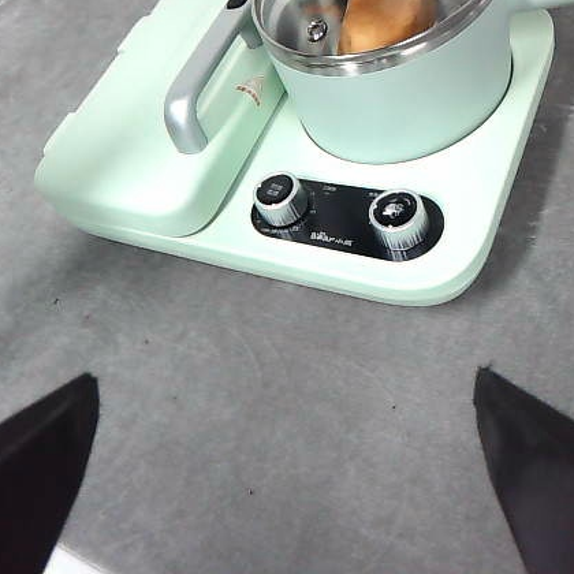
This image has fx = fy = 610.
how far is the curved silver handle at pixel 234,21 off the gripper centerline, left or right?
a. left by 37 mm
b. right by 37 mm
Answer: a. left by 37 mm
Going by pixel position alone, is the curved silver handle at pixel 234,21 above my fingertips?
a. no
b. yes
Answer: b. yes
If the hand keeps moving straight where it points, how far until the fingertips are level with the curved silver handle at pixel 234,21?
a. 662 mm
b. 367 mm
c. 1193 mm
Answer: b. 367 mm
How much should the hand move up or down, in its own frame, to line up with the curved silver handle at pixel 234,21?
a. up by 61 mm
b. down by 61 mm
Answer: a. up by 61 mm
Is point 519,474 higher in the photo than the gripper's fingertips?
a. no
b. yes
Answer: a. no
